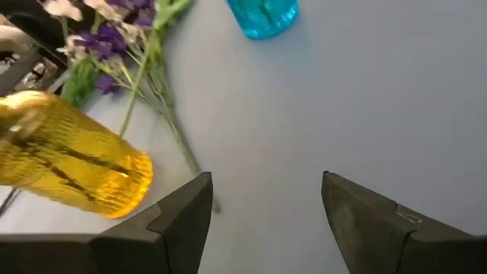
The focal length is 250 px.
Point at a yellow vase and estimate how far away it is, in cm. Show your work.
Location: (76, 167)
Endpoints: (57, 201), (84, 114)
Size in pixels = sqrt((84 - 57)**2 + (201 - 114)**2) = 91 px
Physical size ~ 6.1 cm
Distance = focal length * physical size / size in pixels = 250 * 6.1 / 91 = 16.8 cm
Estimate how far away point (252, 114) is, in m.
0.199
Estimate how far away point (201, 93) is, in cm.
24.3
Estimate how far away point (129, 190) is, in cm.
19.1
